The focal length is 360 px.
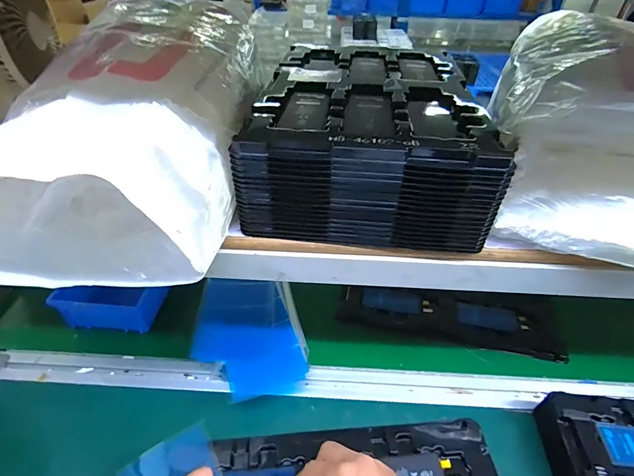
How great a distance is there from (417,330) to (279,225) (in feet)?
0.989

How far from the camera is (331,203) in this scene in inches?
12.91

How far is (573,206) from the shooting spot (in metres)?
0.332

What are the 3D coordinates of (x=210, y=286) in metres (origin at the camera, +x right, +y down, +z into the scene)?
(-0.156, 0.071, 0.533)

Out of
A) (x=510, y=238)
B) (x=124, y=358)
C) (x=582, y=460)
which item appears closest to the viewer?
(x=510, y=238)

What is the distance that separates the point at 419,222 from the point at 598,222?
0.158m

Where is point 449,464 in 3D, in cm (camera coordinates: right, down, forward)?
(14.0, 23.9, 38.3)

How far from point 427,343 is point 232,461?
30.0 cm

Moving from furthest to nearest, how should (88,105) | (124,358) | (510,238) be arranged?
1. (124,358)
2. (510,238)
3. (88,105)

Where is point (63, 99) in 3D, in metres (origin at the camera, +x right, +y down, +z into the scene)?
(-0.184, -0.100, 0.263)

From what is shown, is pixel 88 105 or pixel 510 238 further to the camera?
pixel 510 238

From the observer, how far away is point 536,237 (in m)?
0.334

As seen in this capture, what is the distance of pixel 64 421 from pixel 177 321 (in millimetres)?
230

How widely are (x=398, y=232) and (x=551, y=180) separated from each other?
158 millimetres

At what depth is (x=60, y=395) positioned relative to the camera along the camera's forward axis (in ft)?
1.466

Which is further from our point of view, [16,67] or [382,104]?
[16,67]

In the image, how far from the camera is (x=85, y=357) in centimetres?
50.8

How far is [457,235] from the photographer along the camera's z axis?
1.113 feet

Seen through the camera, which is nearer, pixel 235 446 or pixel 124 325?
pixel 235 446

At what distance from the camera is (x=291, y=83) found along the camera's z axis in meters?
0.405

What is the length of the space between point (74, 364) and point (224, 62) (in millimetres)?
447

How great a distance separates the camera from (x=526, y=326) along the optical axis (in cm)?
55.6

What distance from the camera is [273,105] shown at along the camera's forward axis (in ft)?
1.193
